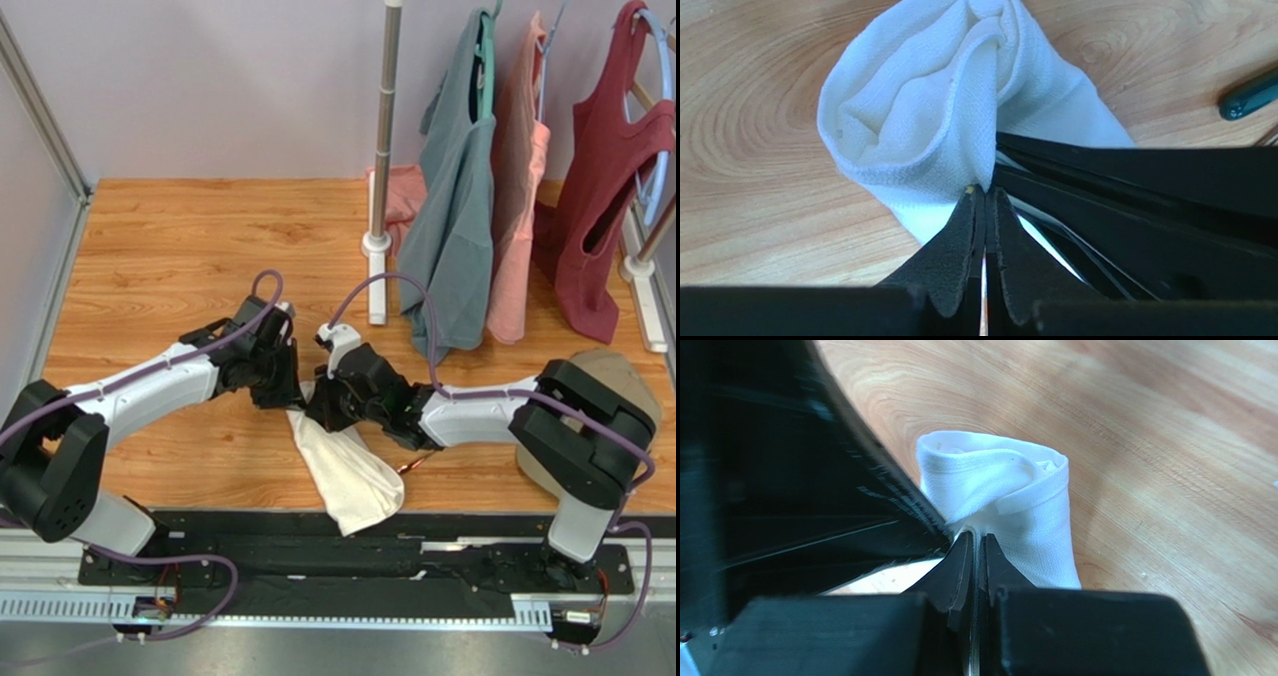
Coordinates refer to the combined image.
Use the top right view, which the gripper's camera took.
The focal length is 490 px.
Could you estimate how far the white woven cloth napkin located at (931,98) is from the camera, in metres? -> Depth: 0.139 m.
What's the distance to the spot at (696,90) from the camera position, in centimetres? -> Estimated at 14.5 cm.
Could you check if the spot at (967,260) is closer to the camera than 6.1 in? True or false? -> true
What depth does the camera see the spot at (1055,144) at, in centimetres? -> The spot at (1055,144) sits about 14.5 cm away.
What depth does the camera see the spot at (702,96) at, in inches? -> About 5.8 in.
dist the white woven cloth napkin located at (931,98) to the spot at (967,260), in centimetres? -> Around 6.2 cm.
